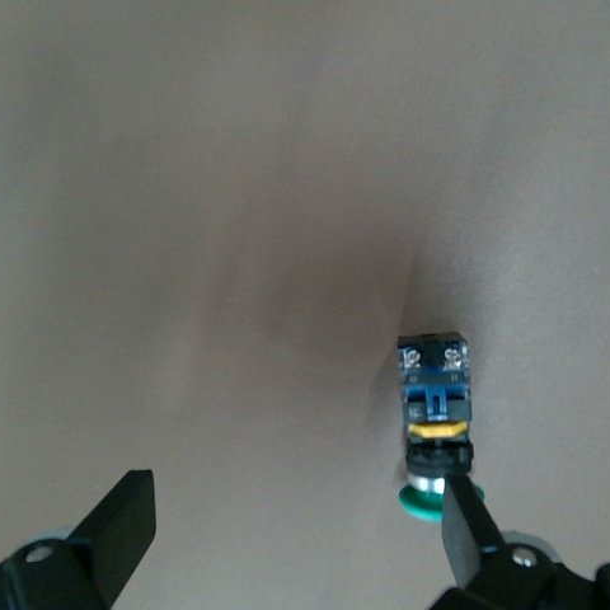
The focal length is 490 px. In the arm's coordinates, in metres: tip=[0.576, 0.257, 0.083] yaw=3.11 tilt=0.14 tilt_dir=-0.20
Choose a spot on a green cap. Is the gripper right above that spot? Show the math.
Green cap: at (425, 503)
Going straight down, the gripper lands at: (336, 411)
Gap right in the picture ≈ 0.043 m
Gap up in the picture ≈ -0.031 m
Picture right, in the arm's axes = (cos(yaw), sin(yaw)) = (cos(3.11), sin(3.11)) = (-1.000, 0.032)
Picture up, in the arm's axes = (-sin(yaw), cos(yaw)) = (-0.032, -1.000)
Move = gap right × picture right + gap up × picture up = 0.043 × (-1.000, 0.032) + (-0.031) × (-0.032, -1.000) = (-0.042, 0.032) m
New position = tip + move = (0.576, 0.257) + (-0.042, 0.032) = (0.534, 0.289) m
Length of the move = √((-0.042)² + 0.032²) = 0.053 m
Lined up (within 0.02 m)? 0.053 ≥ 0.02, so no
